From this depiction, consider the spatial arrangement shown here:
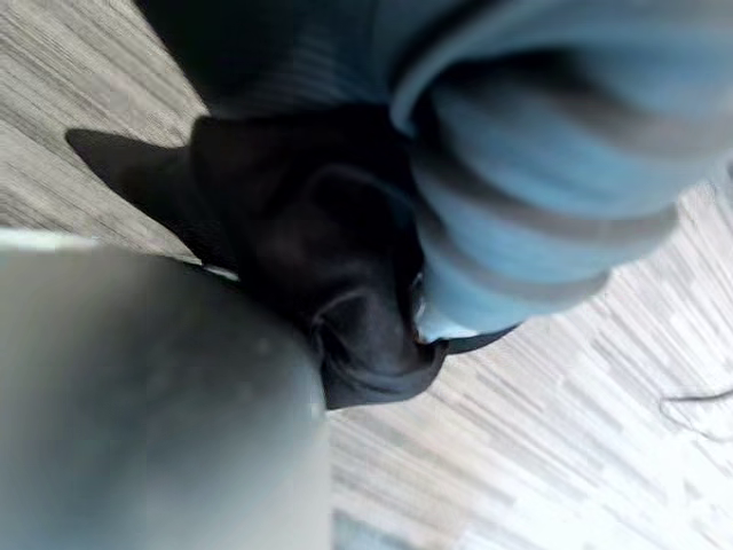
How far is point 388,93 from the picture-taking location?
2.94 inches

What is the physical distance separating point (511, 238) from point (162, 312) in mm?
104

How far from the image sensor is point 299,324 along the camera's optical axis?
12.0 centimetres

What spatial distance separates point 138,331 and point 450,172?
108 millimetres

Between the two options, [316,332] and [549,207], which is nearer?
[549,207]

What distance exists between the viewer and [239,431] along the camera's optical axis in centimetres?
13.1

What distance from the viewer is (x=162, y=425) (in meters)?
0.116

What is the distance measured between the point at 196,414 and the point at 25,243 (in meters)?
0.079

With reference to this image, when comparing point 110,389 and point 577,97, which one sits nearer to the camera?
point 577,97

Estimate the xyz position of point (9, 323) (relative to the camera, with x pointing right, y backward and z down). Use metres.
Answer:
(-0.111, -0.104, 0.011)

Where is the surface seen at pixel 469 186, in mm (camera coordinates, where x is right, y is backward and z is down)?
(20, -75, -21)

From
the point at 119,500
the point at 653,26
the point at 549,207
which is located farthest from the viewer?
the point at 119,500

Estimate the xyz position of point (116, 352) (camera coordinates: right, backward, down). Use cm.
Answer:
(-8.1, -10.8, 2.1)

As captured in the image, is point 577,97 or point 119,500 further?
point 119,500

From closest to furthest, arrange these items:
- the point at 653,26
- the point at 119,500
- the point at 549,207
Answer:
the point at 653,26, the point at 549,207, the point at 119,500

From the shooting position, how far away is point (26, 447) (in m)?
0.085

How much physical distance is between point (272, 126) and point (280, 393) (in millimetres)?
100

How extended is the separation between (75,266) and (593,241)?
0.488 feet

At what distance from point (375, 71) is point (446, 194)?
0.105 feet

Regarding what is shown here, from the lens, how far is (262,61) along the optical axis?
8.9 centimetres

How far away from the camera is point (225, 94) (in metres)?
0.100

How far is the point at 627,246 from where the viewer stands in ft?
0.260

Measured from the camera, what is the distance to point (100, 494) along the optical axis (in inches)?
3.95
